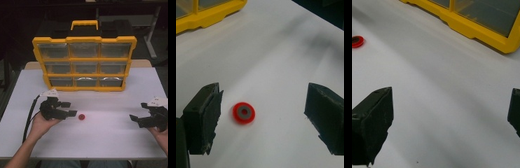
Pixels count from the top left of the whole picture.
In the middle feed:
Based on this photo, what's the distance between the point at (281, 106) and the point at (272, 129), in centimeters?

They're about 3.9 cm apart.

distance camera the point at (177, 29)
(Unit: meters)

Somewhere near 0.218 m.

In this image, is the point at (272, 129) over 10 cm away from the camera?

yes

